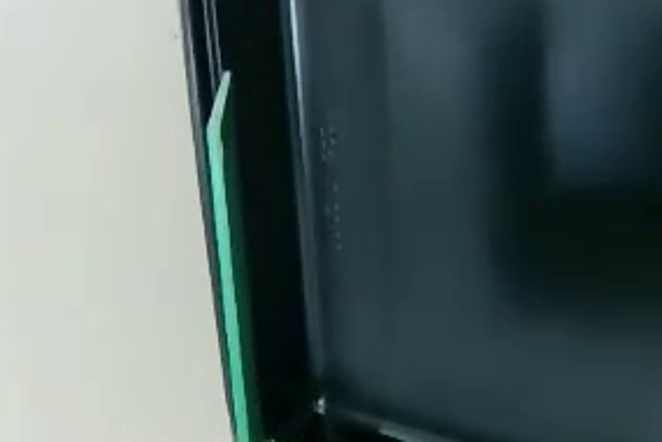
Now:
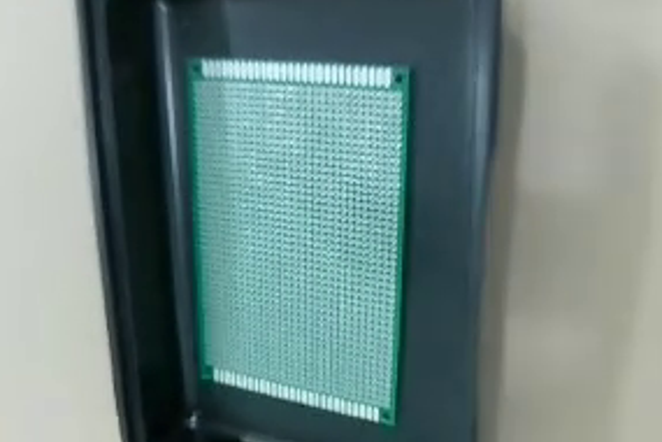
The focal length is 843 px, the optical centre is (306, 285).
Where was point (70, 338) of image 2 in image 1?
[172, 295]
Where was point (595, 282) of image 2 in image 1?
out of view
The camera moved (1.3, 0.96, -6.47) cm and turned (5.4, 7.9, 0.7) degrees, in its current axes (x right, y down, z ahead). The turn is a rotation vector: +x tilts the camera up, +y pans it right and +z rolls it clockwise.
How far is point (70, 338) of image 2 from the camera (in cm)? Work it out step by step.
Match in image 1: (172, 295)
Lens distortion: too large to triangulate
Estimated depth ~ 35.3 cm
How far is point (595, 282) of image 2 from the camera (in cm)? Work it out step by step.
Match in image 1: out of view, so can't triangulate
Estimated depth ~ 24.0 cm
